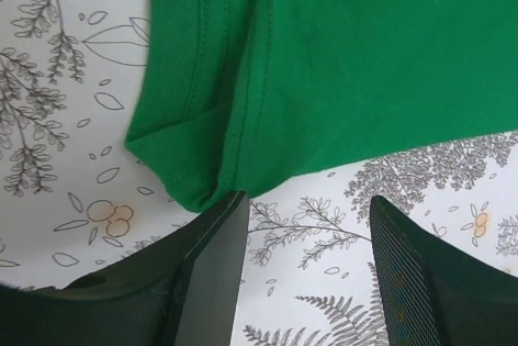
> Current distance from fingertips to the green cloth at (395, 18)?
3.3 inches
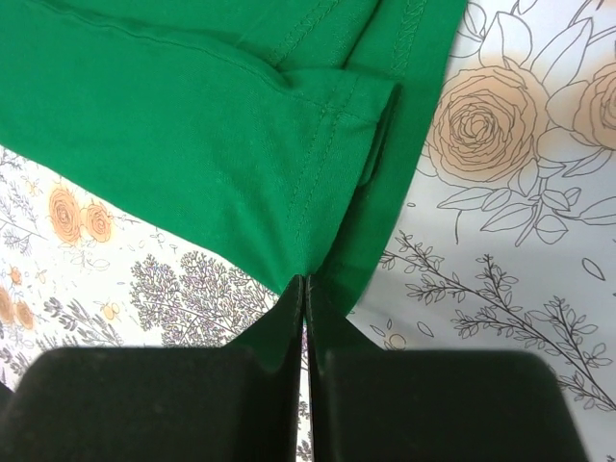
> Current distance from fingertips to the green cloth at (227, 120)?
3.3 inches
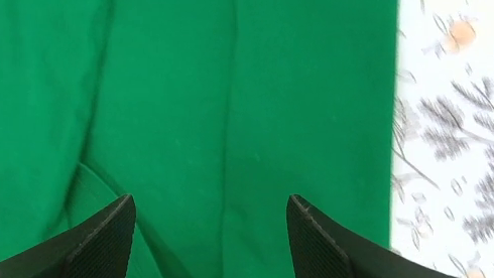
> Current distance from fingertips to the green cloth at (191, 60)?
4.8 inches
